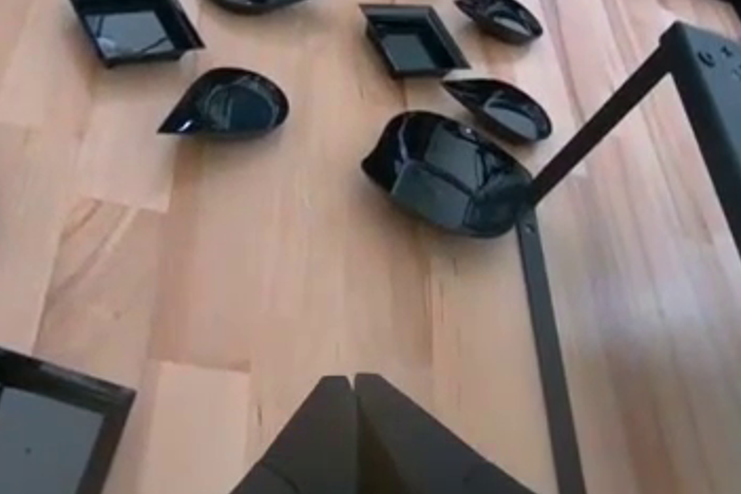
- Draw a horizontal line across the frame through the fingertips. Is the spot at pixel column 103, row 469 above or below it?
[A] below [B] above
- [A]
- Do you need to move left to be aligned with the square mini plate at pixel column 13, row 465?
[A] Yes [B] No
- [A]
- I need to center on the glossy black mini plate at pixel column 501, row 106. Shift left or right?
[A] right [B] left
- [A]
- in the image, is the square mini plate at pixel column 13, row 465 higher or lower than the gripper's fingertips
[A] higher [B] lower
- [B]
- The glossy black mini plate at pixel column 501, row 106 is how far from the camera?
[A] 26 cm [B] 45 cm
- [B]
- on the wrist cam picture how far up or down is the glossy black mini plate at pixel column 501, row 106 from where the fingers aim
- Up 1 cm.
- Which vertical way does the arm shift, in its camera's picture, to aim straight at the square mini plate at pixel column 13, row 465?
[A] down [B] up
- [A]
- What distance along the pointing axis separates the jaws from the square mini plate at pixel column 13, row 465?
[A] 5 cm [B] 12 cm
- [B]
